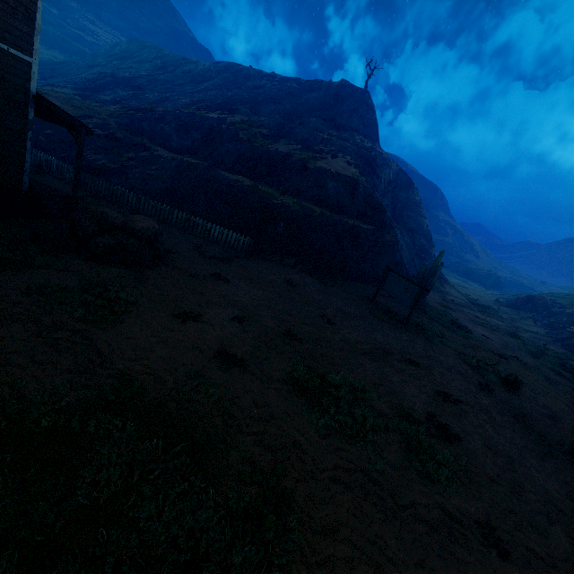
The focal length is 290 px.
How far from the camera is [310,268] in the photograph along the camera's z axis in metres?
17.2

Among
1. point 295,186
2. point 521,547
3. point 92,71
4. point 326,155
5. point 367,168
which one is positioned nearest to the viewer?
point 521,547

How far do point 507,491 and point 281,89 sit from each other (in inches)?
1847

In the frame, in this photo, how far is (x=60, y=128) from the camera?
22.3m

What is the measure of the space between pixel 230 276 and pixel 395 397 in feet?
25.3

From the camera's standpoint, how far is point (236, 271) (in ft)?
42.4

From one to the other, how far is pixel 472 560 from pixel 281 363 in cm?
474

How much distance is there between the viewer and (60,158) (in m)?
20.9

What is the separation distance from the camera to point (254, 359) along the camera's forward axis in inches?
280

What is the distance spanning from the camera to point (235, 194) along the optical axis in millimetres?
18641

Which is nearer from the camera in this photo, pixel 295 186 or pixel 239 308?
pixel 239 308

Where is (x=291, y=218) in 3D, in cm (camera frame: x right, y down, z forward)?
(26, -440, 1839)

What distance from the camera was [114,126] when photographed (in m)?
25.9

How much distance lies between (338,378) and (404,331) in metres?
7.82

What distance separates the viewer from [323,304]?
1312cm

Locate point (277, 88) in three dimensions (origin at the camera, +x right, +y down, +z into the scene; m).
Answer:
(-1.32, -27.93, 40.34)

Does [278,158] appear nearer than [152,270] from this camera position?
No

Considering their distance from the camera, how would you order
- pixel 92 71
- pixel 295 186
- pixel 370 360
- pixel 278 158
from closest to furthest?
pixel 370 360
pixel 295 186
pixel 278 158
pixel 92 71

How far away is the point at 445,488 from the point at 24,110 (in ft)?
49.5

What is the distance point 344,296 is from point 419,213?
2982cm

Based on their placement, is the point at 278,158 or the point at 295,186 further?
the point at 278,158

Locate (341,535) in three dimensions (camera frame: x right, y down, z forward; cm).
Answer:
(74, 341, 393)

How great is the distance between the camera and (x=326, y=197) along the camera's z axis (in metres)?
21.7
